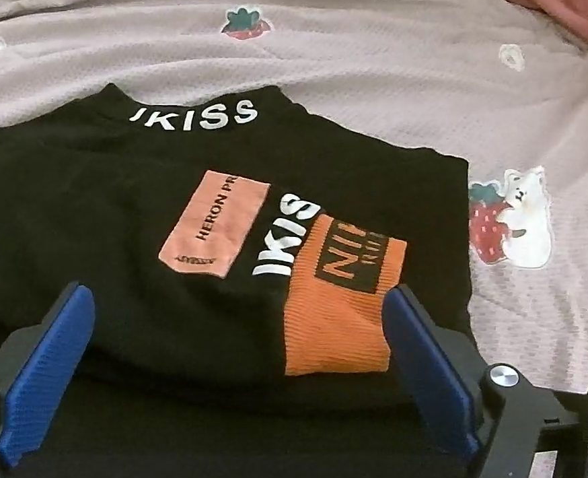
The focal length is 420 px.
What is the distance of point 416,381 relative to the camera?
97 mm

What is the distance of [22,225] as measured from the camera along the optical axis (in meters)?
0.203

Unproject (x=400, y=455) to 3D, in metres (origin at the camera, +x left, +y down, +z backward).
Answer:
(-0.049, 0.096, -0.161)

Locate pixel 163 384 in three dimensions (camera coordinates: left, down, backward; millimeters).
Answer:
(56, 66, -170)

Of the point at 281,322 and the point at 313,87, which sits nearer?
the point at 281,322

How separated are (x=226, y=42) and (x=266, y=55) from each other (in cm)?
4.2

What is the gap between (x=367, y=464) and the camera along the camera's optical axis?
0.158m

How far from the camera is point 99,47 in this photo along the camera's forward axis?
0.335m

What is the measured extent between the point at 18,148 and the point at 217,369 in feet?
0.734

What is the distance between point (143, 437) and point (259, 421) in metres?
0.050

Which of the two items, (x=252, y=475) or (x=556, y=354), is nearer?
(x=252, y=475)

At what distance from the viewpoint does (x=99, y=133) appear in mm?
267

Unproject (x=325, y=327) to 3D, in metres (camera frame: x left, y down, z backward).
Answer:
(-0.015, 0.040, -0.184)

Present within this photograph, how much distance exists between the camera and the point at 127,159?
0.837 feet

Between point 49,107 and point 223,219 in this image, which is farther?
point 49,107

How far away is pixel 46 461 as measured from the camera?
135mm

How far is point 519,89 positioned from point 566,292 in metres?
0.215

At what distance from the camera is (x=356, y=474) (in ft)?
0.507

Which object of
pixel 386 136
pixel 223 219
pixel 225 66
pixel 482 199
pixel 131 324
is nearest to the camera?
pixel 131 324

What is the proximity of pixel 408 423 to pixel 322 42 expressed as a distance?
0.327 m

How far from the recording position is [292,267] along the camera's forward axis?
0.206 meters

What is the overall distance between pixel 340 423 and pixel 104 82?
0.312 m

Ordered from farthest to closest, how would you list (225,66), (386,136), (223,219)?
(225,66)
(386,136)
(223,219)
